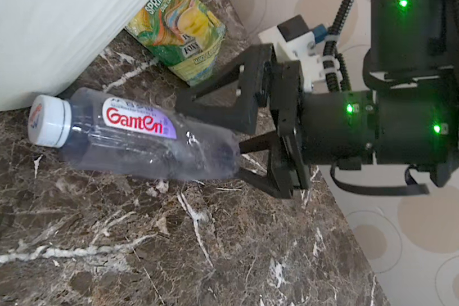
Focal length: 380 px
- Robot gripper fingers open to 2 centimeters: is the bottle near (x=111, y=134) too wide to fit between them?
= yes
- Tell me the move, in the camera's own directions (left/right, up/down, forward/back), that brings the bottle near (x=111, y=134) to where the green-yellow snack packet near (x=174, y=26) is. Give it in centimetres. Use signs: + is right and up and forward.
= (3, 12, 16)
